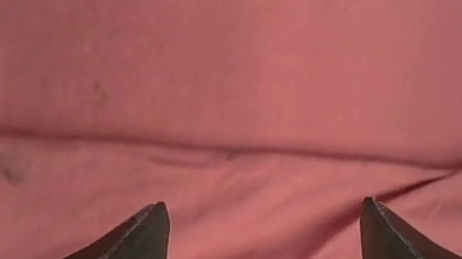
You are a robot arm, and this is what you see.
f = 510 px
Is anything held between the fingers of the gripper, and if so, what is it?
Nothing appears to be held between the fingers, which are spread apart.

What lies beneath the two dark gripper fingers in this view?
A reddish-pink piece of fabric lies beneath the gripper fingers.

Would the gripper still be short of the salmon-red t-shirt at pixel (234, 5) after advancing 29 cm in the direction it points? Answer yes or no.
No.

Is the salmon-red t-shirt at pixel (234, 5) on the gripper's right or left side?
Left.

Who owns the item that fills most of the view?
The photo does not show who owns the item, so I cannot tell.

